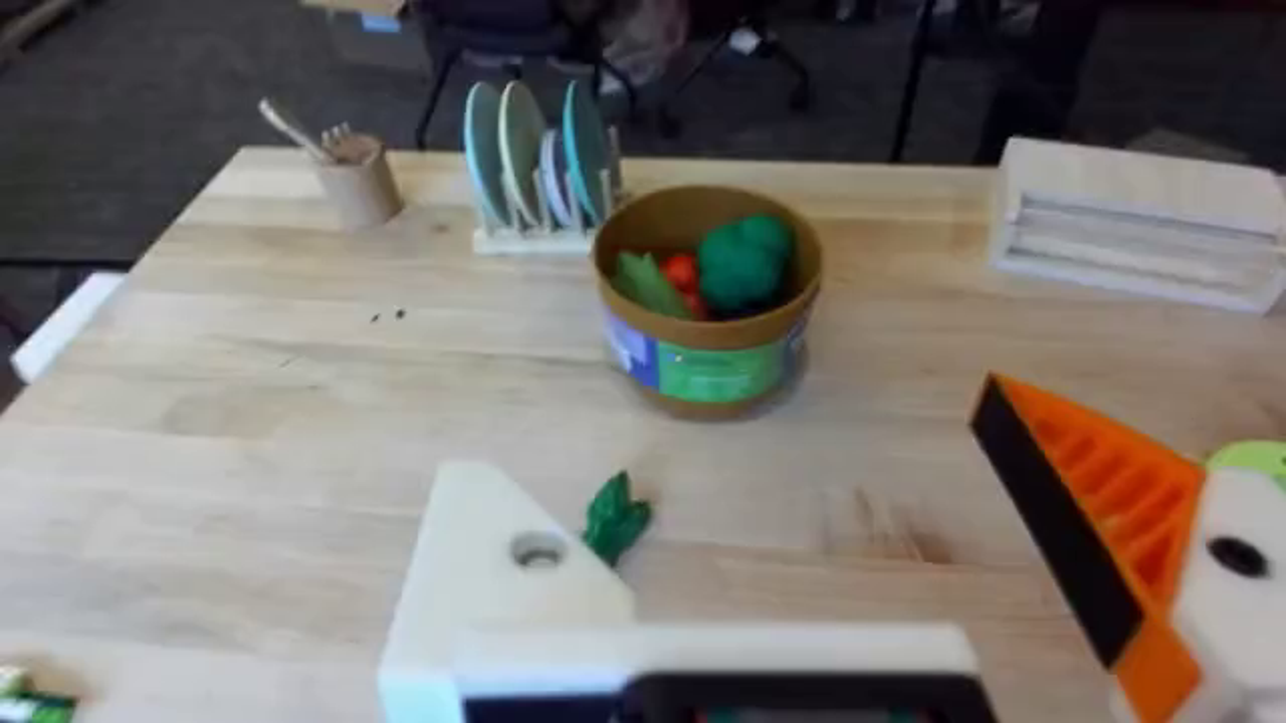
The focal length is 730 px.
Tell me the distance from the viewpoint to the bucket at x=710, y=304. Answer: 0.462 m
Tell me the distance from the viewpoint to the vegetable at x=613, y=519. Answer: 0.402 m
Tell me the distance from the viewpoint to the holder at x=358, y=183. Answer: 0.608 m
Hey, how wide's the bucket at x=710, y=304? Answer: 0.119 m
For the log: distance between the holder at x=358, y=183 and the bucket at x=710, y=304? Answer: 0.334 m
